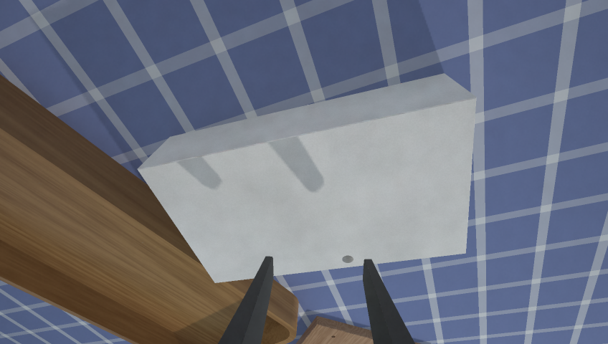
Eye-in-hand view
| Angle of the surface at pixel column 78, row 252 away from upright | 90 degrees |
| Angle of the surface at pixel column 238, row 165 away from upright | 90 degrees |
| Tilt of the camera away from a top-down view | 34 degrees |
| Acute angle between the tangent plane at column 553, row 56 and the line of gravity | 90 degrees |
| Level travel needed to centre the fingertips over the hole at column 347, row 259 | 1.2 inches |
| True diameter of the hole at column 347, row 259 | 0.3 inches |
